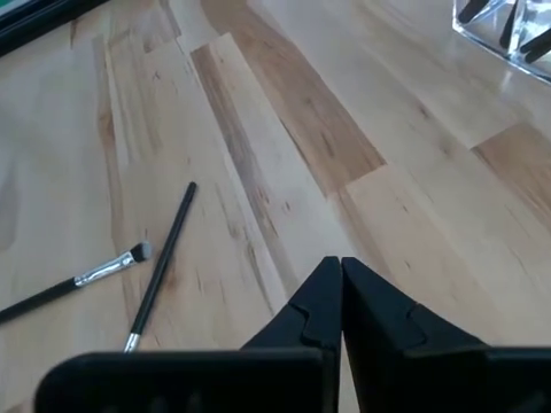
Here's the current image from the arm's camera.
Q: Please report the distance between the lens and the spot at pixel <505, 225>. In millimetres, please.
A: Roughly 179 millimetres.
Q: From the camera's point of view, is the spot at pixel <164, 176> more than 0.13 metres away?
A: yes
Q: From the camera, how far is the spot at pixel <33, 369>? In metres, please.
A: 0.234 metres from the camera.
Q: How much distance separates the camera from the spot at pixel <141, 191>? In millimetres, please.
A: The depth is 287 millimetres.
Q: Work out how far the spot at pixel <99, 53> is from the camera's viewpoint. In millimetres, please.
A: It's about 436 millimetres away.
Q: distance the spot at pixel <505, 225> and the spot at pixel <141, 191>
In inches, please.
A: Just about 9.5 inches.
